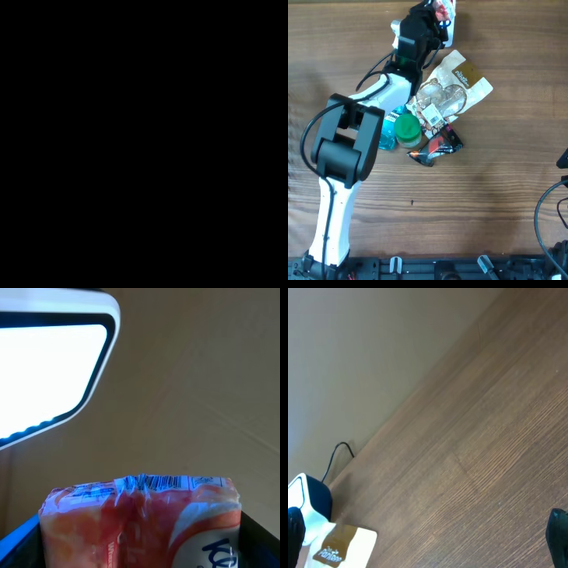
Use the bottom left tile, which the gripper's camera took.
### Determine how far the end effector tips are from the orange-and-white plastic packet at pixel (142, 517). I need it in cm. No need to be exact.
2 cm.

